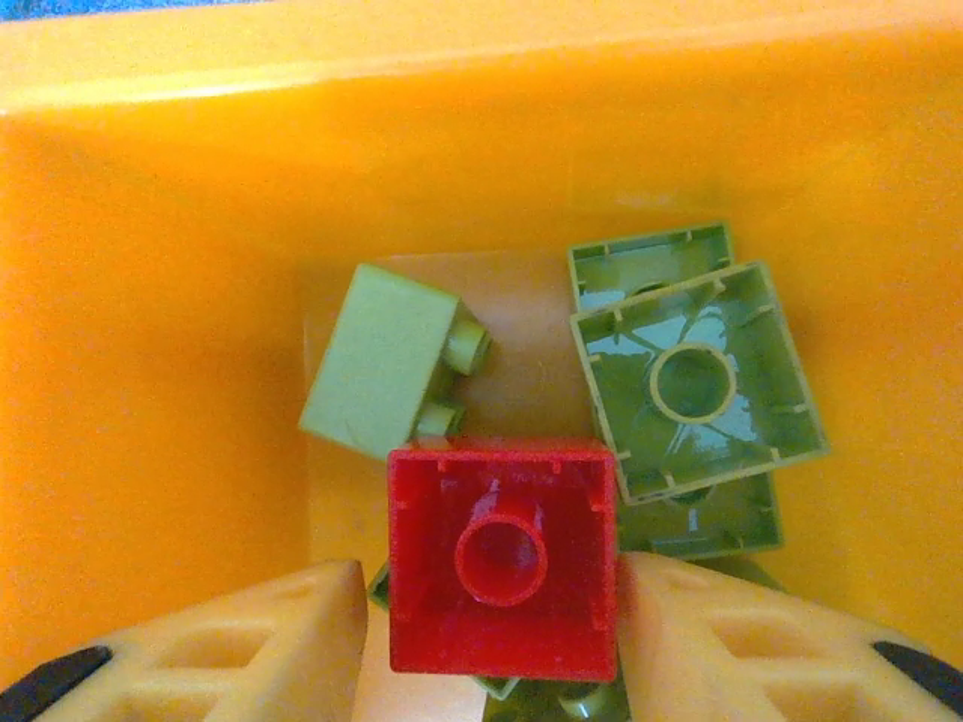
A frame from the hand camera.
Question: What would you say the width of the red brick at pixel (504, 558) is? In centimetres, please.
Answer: 3.2 cm

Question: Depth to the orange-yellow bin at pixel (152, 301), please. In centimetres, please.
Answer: 8.8 cm

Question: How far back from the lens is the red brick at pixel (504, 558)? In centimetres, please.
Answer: 9.2 cm

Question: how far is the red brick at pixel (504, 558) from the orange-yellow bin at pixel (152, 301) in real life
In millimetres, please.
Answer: 67 mm

